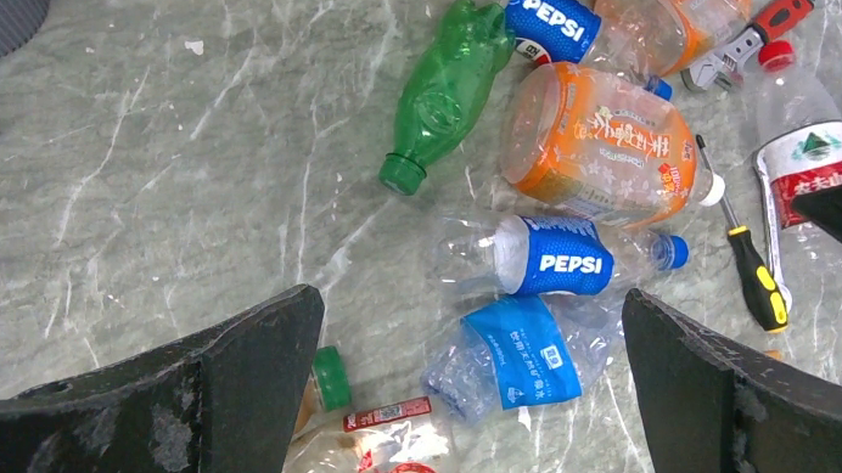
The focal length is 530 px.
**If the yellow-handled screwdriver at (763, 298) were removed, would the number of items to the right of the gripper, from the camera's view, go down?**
yes

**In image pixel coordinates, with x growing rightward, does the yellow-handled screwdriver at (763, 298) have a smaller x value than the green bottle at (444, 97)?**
no

